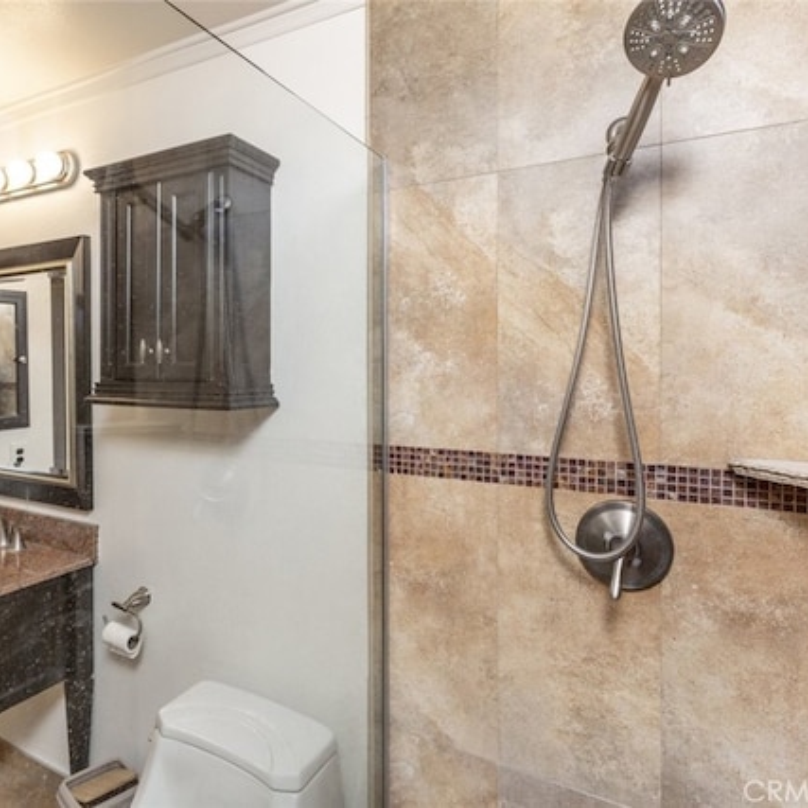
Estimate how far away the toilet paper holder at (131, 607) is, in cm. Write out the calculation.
Endpoints: (117, 617), (151, 598)
Real span ≈ 6.4 cm
Span in pixels = √((151 − 117)² + (617 − 598)²) = 39 px
Focal length ≈ 550 px
Depth = focal length × real span / span in pixels = 550 × 6.4 / 39 = 90.3 cm
